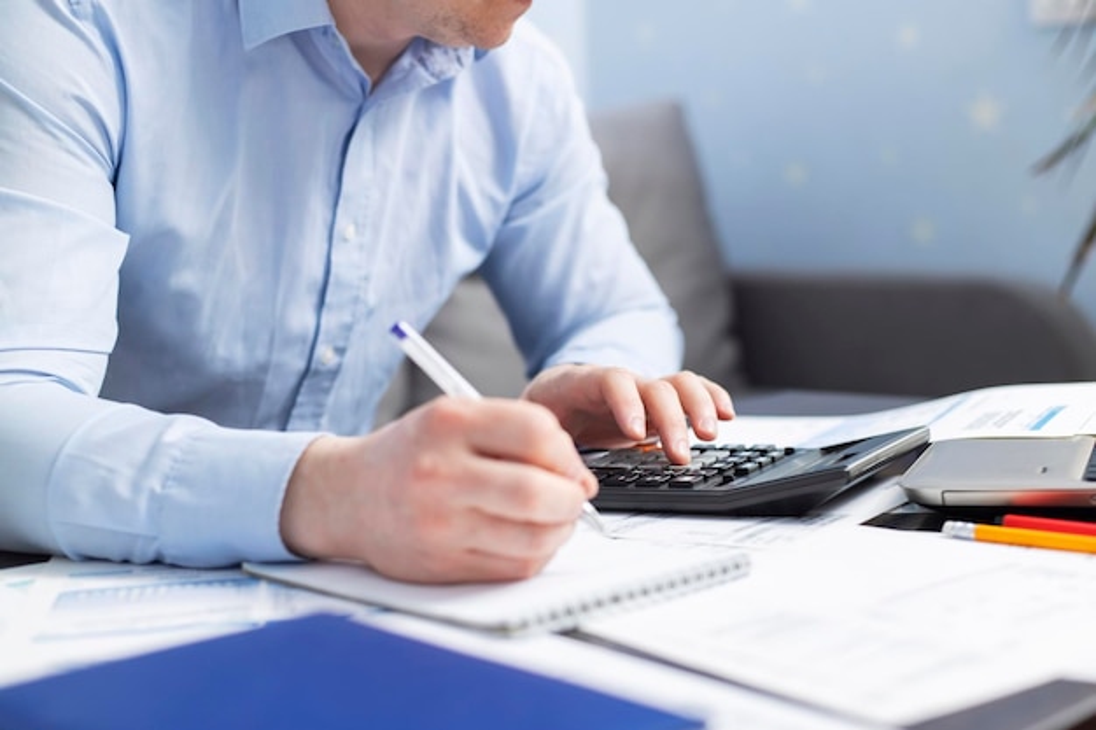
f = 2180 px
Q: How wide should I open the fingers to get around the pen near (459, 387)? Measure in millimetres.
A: A gripper closing on the pen near (459, 387) needs an opening of about 9 mm.
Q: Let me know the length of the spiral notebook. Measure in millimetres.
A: In real life, the spiral notebook is about 204 mm long.
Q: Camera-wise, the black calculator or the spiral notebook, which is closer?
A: Looking at the black calculator and the spiral notebook, the camera sits closer to the spiral notebook.
